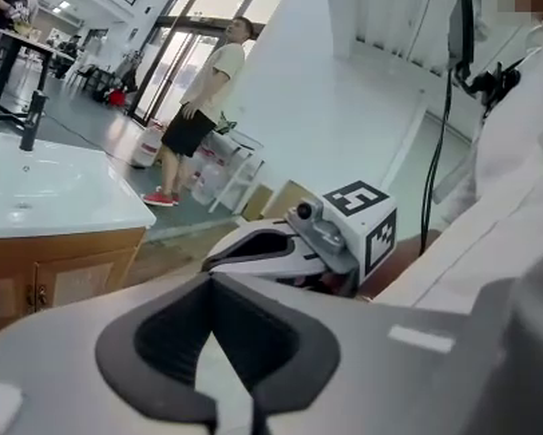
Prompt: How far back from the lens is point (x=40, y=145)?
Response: Its depth is about 32.4 centimeters.

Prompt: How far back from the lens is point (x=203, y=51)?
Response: Its depth is about 287.2 centimeters.

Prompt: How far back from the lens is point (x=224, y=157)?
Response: Its depth is about 219.5 centimeters.

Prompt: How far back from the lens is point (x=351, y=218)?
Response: Its depth is about 18.2 centimeters.

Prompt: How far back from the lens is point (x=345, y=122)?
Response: Its depth is about 222.1 centimeters.

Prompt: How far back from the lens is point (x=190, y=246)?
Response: Its depth is about 151.0 centimeters.

